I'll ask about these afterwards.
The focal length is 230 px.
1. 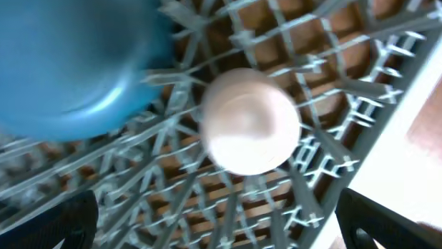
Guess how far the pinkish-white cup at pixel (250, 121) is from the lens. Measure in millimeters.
approx. 131 mm
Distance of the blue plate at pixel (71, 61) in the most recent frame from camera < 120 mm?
no
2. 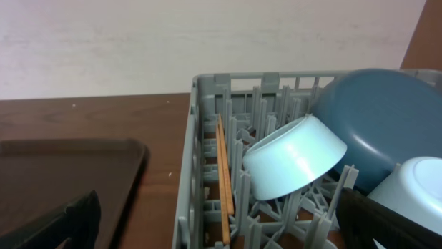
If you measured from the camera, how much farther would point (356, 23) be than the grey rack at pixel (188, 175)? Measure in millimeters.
approx. 356 mm
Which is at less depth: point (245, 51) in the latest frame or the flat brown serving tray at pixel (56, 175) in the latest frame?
the flat brown serving tray at pixel (56, 175) in the latest frame
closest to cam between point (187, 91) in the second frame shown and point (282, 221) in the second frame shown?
point (282, 221) in the second frame shown
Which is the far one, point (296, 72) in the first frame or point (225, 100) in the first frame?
point (296, 72) in the first frame
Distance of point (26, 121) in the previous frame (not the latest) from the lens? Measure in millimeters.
approx. 182 mm
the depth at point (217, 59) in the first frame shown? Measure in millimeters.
approx. 234 mm
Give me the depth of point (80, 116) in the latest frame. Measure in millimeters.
approx. 507 mm
